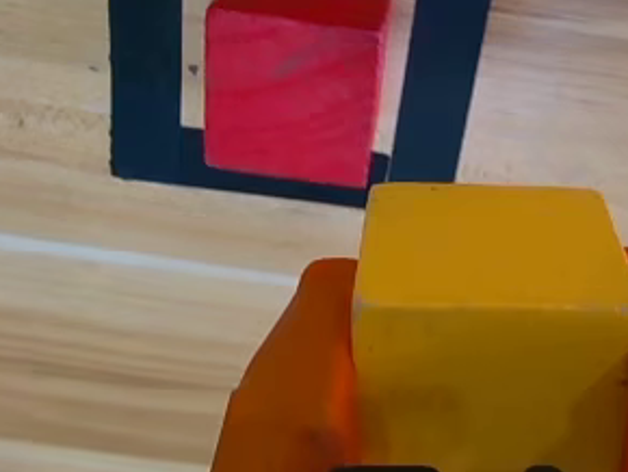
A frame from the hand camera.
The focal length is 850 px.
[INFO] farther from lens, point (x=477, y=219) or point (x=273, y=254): point (x=273, y=254)
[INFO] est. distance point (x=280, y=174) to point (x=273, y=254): 66 mm
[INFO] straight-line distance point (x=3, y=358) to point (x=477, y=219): 228 mm
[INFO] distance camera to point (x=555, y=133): 238 mm
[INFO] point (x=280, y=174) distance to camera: 211 mm
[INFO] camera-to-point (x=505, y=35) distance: 226 mm
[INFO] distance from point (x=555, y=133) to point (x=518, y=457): 135 mm
